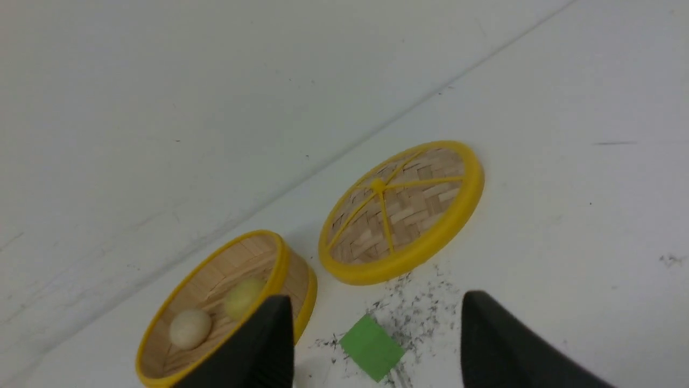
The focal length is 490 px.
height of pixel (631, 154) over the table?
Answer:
Approx. 0.0 inches
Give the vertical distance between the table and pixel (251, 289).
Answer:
Approx. 2.2 inches
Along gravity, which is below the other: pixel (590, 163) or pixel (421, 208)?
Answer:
Pixel (590, 163)
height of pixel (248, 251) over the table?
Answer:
Approx. 1.6 inches
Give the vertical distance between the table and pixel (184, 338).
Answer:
Approx. 1.9 inches
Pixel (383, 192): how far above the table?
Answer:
Approx. 1.5 inches
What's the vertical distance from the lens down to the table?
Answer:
Approx. 11.6 inches
